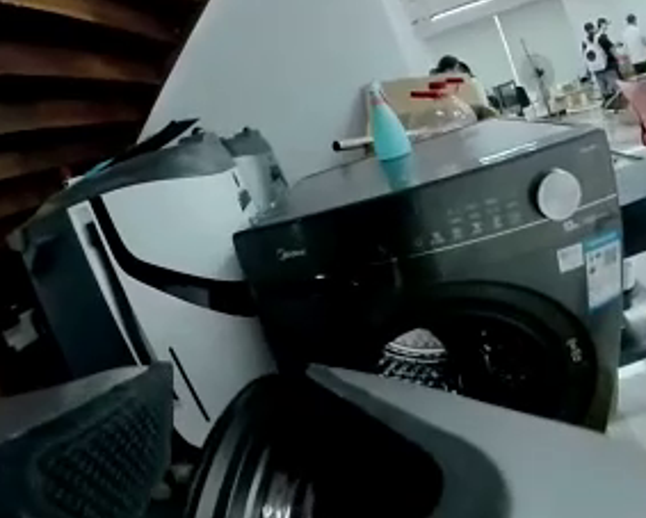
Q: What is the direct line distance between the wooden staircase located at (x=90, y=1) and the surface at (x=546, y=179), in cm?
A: 165.1
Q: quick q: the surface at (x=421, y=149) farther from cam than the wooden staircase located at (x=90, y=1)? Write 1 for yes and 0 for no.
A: 0
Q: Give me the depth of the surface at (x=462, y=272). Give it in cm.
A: 50.6
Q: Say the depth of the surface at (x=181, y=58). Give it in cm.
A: 167.9
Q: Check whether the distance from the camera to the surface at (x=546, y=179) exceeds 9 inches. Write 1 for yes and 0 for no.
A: 1
